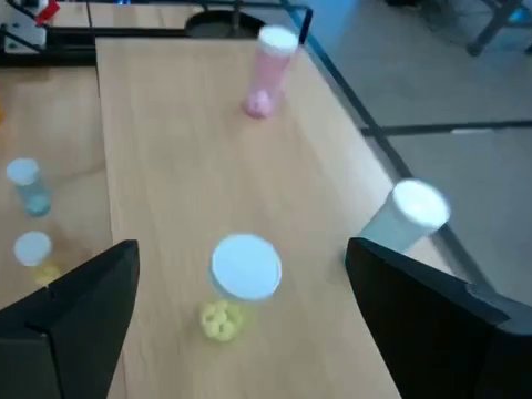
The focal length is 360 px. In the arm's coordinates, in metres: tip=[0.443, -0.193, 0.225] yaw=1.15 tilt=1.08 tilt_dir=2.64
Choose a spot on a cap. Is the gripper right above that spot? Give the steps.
Cap: at (245, 269)
Going straight down, the gripper lands at: (237, 292)
Offset right in the image ≈ 0.004 m
Offset up in the image ≈ 0.009 m
Image right, in the arm's axes = (cos(yaw), sin(yaw)) = (cos(1.15), sin(1.15)) = (0.408, 0.913)
Image up, in the arm's axes = (-sin(yaw), cos(yaw)) = (-0.913, 0.408)
Move = offset right × image right + offset up × image up = 0.004 × (0.408, 0.913) + 0.009 × (-0.913, 0.408) = (-0.007, 0.007) m
Target = tip + move = (0.443, -0.193) + (-0.007, 0.007) = (0.436, -0.186) m
Length of the move = √((-0.007)² + 0.007²) = 0.010 m
Lined up (within 0.02 m)? 0.010 < 0.02, so yes
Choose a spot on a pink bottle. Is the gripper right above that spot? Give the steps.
Pink bottle: at (277, 38)
Going straight down, the gripper lands at: (237, 292)
Offset right in the image ≈ 0.032 m
Offset up in the image ≈ 0.179 m
Image right, in the arm's axes = (cos(yaw), sin(yaw)) = (cos(1.15), sin(1.15)) = (0.408, 0.913)
Image up, in the arm's axes = (-sin(yaw), cos(yaw)) = (-0.913, 0.408)
Move = offset right × image right + offset up × image up = 0.032 × (0.408, 0.913) + 0.179 × (-0.913, 0.408) = (-0.150, 0.102) m
Target = tip + move = (0.443, -0.193) + (-0.150, 0.102) = (0.293, -0.091) m
Length of the move = √((-0.150)² + 0.102²) = 0.181 m
Lined up (within 0.02 m)? 0.181 ≥ 0.02, so no
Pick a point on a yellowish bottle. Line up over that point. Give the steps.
Yellowish bottle: at (33, 244)
Going straight down, the gripper lands at: (237, 292)
Offset right in the image ≈ -0.131 m
Offset up in the image ≈ 0.099 m
Image right, in the arm's axes = (cos(yaw), sin(yaw)) = (cos(1.15), sin(1.15)) = (0.408, 0.913)
Image up, in the arm's axes = (-sin(yaw), cos(yaw)) = (-0.913, 0.408)
Move = offset right × image right + offset up × image up = -0.131 × (0.408, 0.913) + 0.099 × (-0.913, 0.408) = (-0.144, -0.079) m
Target = tip + move = (0.443, -0.193) + (-0.144, -0.079) = (0.299, -0.272) m
Length of the move = √((-0.144)² + (-0.079)²) = 0.164 m
Lined up already (within 0.02 m)? 0.164 ≥ 0.02, so no
